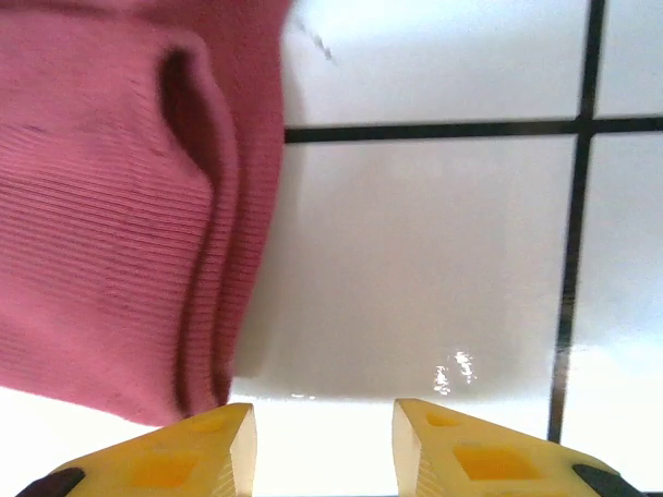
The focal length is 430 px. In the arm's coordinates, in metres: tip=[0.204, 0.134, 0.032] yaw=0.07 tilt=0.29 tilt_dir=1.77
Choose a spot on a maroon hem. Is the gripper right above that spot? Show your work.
Maroon hem: at (86, 217)
Going straight down, the gripper lands at: (325, 382)
Offset right in the picture ≈ -0.053 m
Offset up in the picture ≈ 0.045 m
Picture right, in the arm's axes = (cos(yaw), sin(yaw)) = (cos(0.07), sin(0.07)) = (0.998, 0.070)
Picture up, in the arm's axes = (-sin(yaw), cos(yaw)) = (-0.070, 0.998)
Move = offset right · picture right + offset up · picture up = -0.053 · (0.998, 0.070) + 0.045 · (-0.070, 0.998) = (-0.056, 0.041) m
New position = tip + move = (0.204, 0.134) + (-0.056, 0.041) = (0.148, 0.175) m
Length of the move = √((-0.056)² + 0.041²) = 0.069 m
Lined up (within 0.02 m)? 0.069 ≥ 0.02, so no
